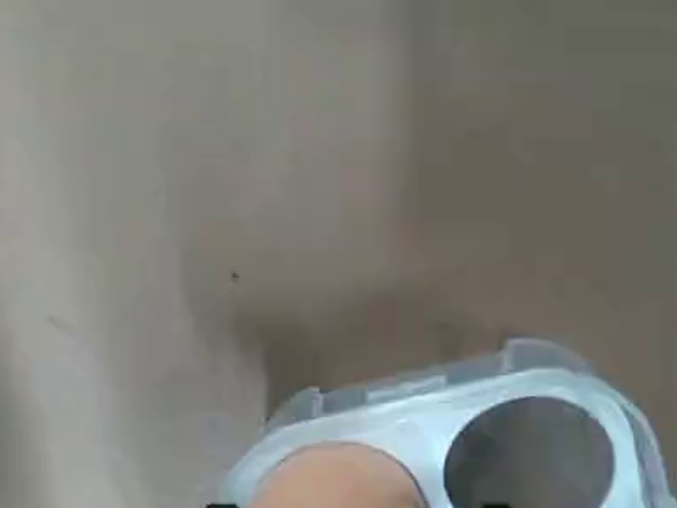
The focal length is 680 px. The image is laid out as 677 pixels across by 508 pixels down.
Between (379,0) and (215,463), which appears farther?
(215,463)

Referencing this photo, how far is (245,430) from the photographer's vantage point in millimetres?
193

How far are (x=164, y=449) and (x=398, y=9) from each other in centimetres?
13.6

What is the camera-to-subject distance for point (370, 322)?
0.18 m

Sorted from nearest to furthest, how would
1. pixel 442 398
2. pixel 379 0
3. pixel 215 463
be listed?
pixel 442 398 → pixel 379 0 → pixel 215 463

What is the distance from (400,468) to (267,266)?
69mm

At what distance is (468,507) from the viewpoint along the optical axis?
164 mm

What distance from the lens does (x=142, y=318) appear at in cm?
19.1

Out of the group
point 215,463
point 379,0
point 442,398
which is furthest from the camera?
point 215,463

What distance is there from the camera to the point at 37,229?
19.1 cm

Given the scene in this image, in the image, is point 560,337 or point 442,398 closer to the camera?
point 442,398

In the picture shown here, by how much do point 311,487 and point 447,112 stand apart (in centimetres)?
9.9

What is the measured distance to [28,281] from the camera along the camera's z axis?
0.19 metres

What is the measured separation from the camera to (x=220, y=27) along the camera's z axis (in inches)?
7.00

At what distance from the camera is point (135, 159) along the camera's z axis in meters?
0.18

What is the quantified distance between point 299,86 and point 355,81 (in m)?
0.01

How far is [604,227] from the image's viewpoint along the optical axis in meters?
0.17

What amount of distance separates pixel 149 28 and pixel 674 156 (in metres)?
0.14

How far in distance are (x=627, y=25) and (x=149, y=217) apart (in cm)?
13.2

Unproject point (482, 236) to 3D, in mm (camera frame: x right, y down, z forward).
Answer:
(38, -5, 178)

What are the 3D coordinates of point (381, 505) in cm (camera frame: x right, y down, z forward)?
(0.8, 4.9, 12.7)

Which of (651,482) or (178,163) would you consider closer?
(651,482)

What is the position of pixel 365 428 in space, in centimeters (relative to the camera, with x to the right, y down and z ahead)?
(0.6, 3.9, 14.7)
